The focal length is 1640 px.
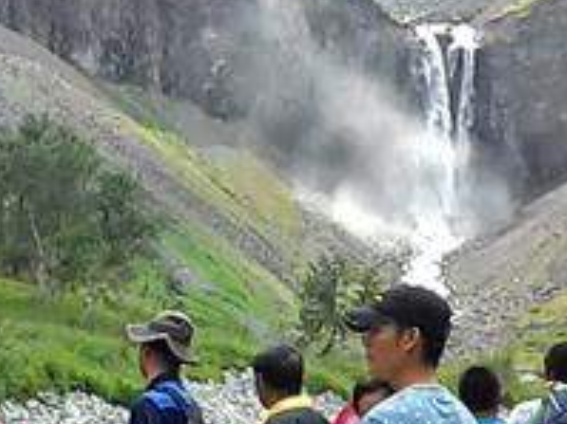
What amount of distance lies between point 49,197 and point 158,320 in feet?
167

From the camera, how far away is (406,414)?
218 inches

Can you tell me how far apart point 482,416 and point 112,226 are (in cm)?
5094

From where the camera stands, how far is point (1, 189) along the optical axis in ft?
193

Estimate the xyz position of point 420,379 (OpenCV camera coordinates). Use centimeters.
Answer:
(48, 59, 569)

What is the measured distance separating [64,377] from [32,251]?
2224 cm

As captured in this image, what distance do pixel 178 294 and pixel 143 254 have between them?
326 inches

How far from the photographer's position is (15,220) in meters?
58.3

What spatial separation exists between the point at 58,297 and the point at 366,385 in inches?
1844

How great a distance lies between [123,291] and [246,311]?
48.5 feet

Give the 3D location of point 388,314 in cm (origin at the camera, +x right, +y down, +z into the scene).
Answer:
(37, 36, 571)

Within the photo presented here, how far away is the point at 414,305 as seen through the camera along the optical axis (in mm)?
5723

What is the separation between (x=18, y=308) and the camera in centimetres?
5112

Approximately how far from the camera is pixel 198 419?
8.01m

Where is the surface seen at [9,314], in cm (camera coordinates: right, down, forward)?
(-819, 308, 4949)

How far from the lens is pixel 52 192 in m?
58.5

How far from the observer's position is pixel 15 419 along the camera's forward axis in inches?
1216

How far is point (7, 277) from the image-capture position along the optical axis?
193ft
